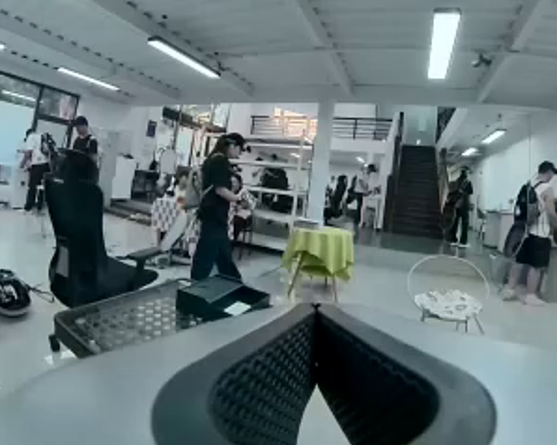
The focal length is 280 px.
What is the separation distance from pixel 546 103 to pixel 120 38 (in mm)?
6494

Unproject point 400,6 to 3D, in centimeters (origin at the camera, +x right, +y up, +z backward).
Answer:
(108.5, 194.4, -192.7)

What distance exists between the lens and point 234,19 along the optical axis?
264.5 cm

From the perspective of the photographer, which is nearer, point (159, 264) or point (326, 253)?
point (326, 253)

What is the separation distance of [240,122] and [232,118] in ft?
0.551

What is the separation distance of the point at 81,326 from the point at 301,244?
2067 mm

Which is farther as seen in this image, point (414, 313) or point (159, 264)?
point (159, 264)

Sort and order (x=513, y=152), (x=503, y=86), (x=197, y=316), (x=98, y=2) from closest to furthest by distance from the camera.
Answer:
(x=197, y=316) < (x=98, y=2) < (x=503, y=86) < (x=513, y=152)

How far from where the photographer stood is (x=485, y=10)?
162.8 cm

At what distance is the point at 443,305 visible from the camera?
163.9cm

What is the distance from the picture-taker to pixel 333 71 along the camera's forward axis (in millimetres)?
3299

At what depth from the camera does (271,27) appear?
2.704 metres

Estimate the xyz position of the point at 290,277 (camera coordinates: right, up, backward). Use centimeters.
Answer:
(13.6, -65.4, -337.5)

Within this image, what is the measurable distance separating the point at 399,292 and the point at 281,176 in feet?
7.814

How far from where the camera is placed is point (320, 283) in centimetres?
335.9

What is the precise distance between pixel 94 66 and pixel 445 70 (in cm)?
521.7

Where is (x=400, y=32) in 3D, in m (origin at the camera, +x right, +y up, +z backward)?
(1.271, 1.985, -2.358)

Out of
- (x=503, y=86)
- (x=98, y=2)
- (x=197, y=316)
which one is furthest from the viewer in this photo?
(x=503, y=86)

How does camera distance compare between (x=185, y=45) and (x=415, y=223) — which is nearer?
(x=185, y=45)

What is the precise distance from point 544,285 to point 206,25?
5.206 m

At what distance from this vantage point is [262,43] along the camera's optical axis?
3153 millimetres

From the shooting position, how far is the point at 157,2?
2.378 metres

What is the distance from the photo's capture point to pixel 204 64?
331.3 centimetres
